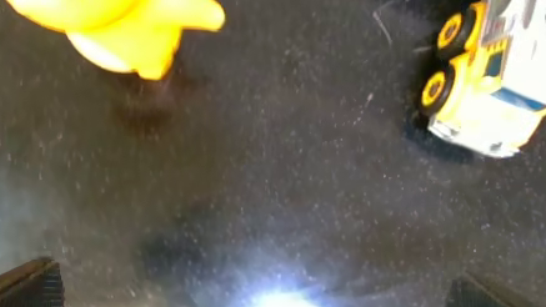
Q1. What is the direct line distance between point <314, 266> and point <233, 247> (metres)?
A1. around 0.053 m

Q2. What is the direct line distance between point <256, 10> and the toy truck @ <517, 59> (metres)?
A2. around 0.156 m

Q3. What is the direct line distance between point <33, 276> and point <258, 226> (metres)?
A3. around 0.179 m

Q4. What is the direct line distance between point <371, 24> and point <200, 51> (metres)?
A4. around 0.121 m

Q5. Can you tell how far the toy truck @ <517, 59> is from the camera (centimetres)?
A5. around 22.9 cm

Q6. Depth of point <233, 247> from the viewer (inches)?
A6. around 9.8 in

